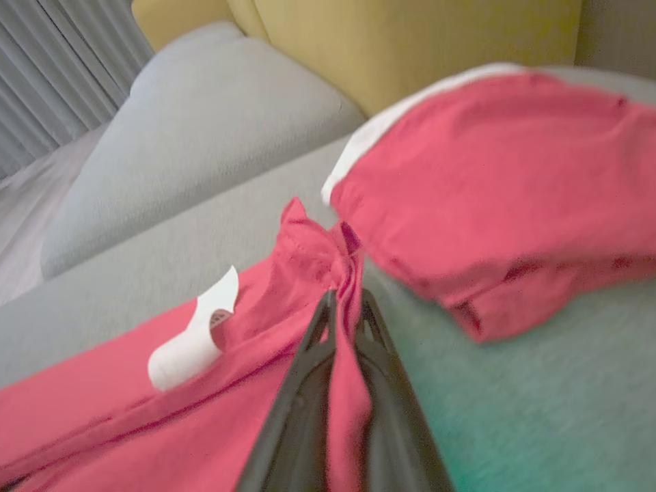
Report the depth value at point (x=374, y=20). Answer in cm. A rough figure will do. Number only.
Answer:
43
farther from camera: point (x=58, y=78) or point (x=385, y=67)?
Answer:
point (x=58, y=78)
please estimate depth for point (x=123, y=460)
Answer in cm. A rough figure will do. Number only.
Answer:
12
